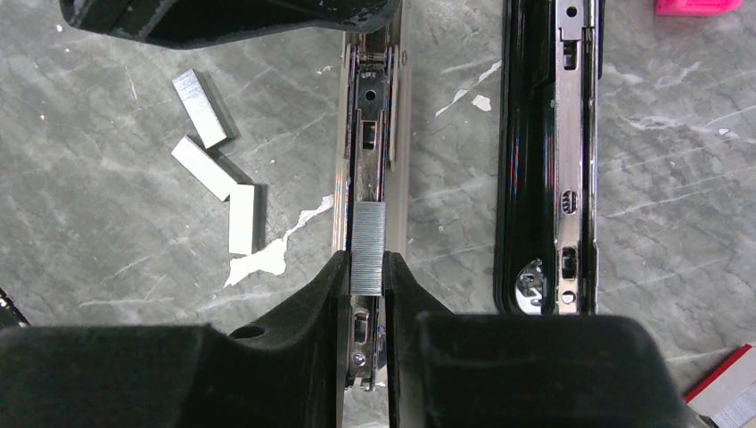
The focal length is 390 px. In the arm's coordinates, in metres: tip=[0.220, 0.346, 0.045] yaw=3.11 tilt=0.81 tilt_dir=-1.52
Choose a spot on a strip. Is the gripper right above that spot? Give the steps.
Strip: pixel (190, 155)
Spot straight below the gripper: (370, 260)
Gap right in the image ≈ -0.089 m
Gap up in the image ≈ 0.042 m
Image right, in the arm's axes = (cos(yaw), sin(yaw)) = (cos(3.11), sin(3.11)) = (-1.000, 0.032)
Image up, in the arm's axes = (-sin(yaw), cos(yaw)) = (-0.032, -1.000)
Move = gap right * image right + gap up * image up = -0.089 * (-1.000, 0.032) + 0.042 * (-0.032, -1.000) = (0.088, -0.045) m
Goal = tip + move = (0.220, 0.346) + (0.088, -0.045) = (0.308, 0.301) m
Distance to move = sqrt(0.088^2 + (-0.045)^2) = 0.099 m
Lined up (within 0.02 m)? 0.099 >= 0.02, so no
